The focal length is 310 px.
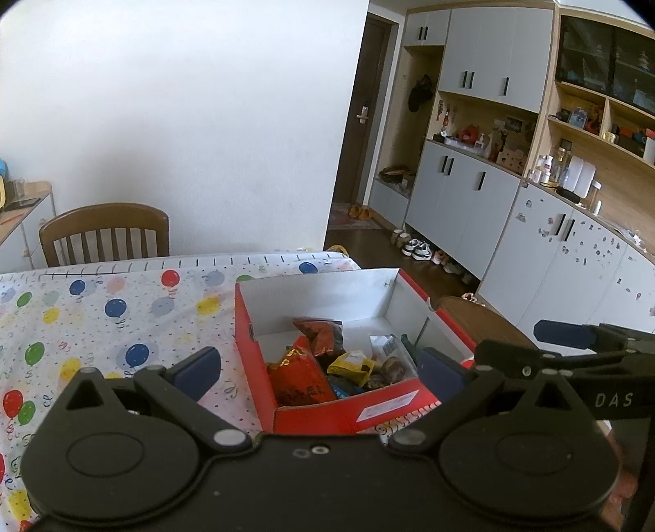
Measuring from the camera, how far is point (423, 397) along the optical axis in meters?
0.357

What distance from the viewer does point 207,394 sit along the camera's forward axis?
0.355 m

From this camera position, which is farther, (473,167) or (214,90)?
(473,167)

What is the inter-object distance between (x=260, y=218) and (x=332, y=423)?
113.0 cm

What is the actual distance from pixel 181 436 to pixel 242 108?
3.950 ft

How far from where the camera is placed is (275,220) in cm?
134.4

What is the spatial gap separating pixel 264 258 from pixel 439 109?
226.8cm

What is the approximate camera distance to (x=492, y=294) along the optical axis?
184.7cm

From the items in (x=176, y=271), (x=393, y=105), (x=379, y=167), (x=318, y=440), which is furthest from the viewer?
(x=379, y=167)

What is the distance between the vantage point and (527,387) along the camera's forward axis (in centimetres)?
7.4

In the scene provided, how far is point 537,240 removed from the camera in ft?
4.889

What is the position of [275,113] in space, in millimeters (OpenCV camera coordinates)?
(-181, -652, 1067)

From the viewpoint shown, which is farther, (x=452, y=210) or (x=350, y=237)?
(x=350, y=237)

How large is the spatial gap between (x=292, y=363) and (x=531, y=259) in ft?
5.886

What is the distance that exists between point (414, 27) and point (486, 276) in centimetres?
231.3

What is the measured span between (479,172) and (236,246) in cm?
166.7

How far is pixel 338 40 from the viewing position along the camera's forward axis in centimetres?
95.9

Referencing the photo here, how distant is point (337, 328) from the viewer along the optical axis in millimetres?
432

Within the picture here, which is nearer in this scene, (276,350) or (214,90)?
(276,350)

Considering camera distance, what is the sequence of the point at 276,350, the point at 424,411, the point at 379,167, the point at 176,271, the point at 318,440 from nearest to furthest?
the point at 318,440
the point at 424,411
the point at 276,350
the point at 176,271
the point at 379,167

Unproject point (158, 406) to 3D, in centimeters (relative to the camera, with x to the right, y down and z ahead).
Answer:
(-4.4, 3.5, 7.0)

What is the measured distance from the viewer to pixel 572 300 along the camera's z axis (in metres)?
1.291

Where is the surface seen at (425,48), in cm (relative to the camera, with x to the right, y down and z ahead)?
(92.9, -207.2, 204.6)
